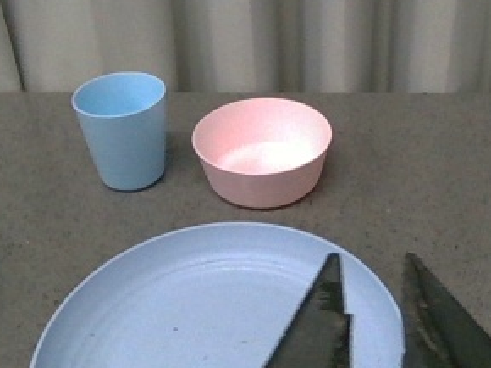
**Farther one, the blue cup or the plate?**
The farther one is the blue cup.

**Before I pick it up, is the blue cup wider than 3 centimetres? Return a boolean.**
true

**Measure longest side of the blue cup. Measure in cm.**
close to 10.3 centimetres

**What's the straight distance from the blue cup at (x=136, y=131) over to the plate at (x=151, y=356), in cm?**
About 19.1 centimetres, straight-line.

